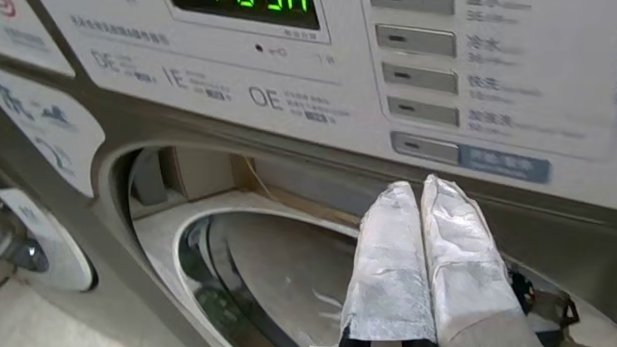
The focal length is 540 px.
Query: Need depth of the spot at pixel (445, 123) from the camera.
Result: Approximately 0.206 meters
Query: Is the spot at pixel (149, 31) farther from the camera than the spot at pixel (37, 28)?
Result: No
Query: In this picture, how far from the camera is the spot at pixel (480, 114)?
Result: Approximately 0.194 meters
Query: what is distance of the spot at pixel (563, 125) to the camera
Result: Approximately 0.179 meters
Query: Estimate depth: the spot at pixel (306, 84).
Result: Approximately 0.230 meters
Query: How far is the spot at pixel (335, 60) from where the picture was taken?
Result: Approximately 0.211 meters
